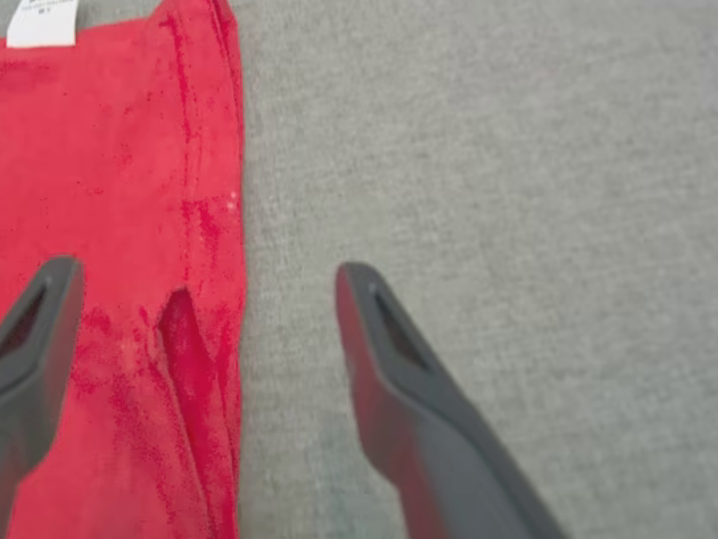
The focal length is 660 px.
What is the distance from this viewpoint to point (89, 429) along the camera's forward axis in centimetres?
14.7

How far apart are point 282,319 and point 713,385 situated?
97mm

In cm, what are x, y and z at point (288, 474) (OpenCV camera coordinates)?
(-1.6, 4.6, 14.9)

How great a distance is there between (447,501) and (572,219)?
12.3 cm

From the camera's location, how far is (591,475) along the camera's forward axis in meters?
0.152

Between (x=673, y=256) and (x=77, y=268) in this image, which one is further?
(x=673, y=256)

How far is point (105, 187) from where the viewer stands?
0.184 m

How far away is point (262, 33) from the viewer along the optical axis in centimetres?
22.0

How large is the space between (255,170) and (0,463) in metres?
0.133

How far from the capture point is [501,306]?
17.0 centimetres

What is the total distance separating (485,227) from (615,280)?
3.3cm

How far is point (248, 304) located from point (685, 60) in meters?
0.148

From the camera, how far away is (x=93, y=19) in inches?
9.03

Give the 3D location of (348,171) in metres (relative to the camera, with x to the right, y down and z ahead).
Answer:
(-0.003, -0.028, 0.189)

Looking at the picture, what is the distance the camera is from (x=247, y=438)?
0.155 metres

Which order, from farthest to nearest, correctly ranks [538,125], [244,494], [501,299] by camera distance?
1. [538,125]
2. [501,299]
3. [244,494]

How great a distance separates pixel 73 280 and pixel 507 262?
0.115m

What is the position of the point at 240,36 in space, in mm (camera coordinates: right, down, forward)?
(-40, -81, 220)

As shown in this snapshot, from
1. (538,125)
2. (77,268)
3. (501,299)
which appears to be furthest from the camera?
(538,125)

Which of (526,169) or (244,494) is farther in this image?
(526,169)

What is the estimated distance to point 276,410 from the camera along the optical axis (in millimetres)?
156

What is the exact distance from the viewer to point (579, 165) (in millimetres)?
191

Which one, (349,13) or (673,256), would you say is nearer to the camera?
(673,256)
